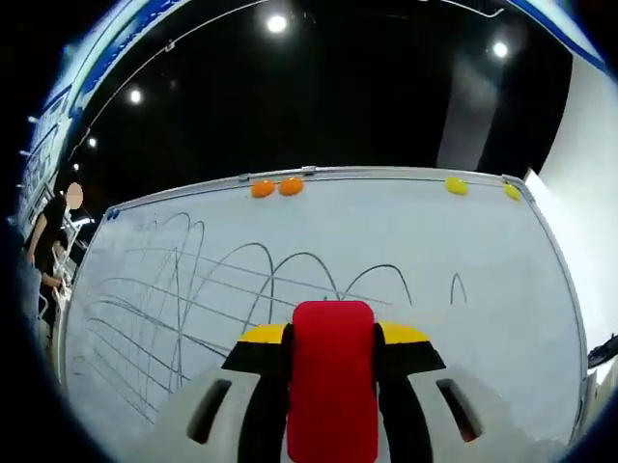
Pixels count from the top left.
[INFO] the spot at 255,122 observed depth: 1073 mm
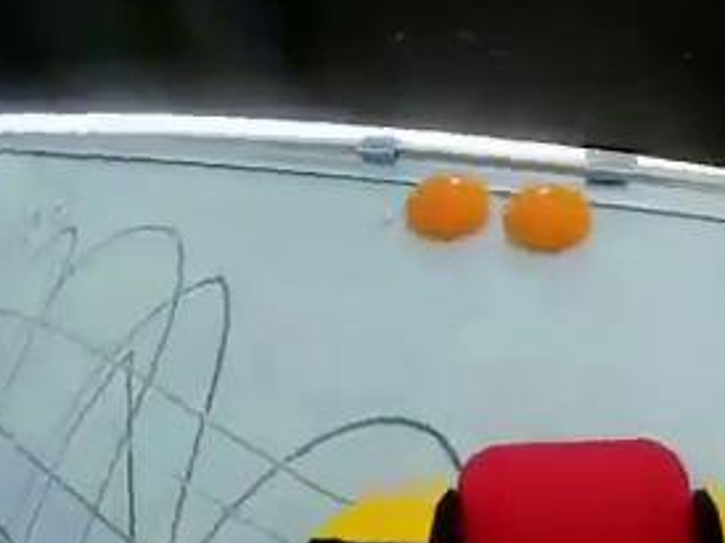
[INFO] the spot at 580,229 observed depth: 166 mm
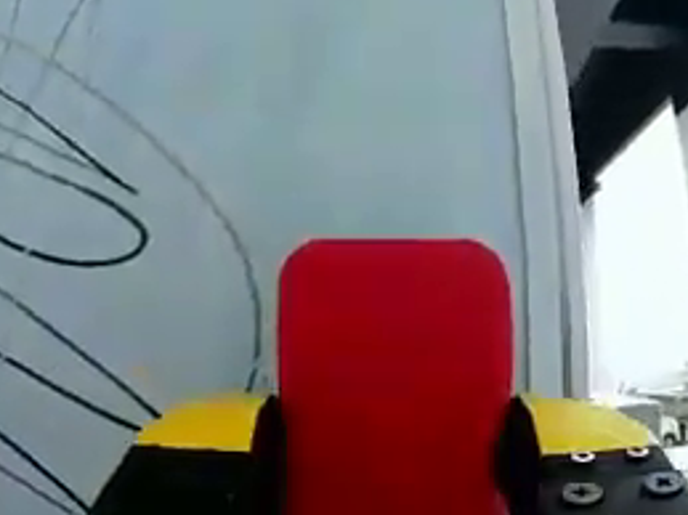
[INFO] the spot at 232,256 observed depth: 175 mm
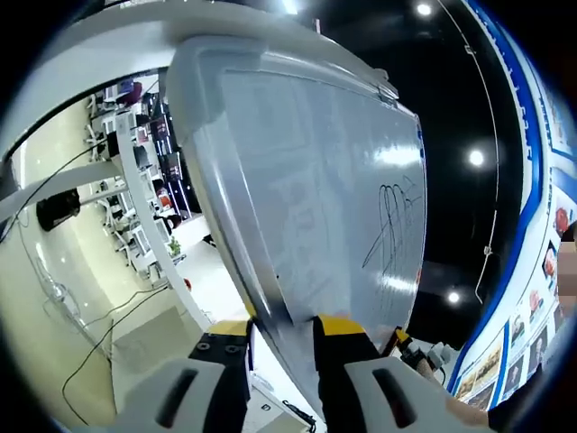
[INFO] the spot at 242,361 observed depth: 62 mm
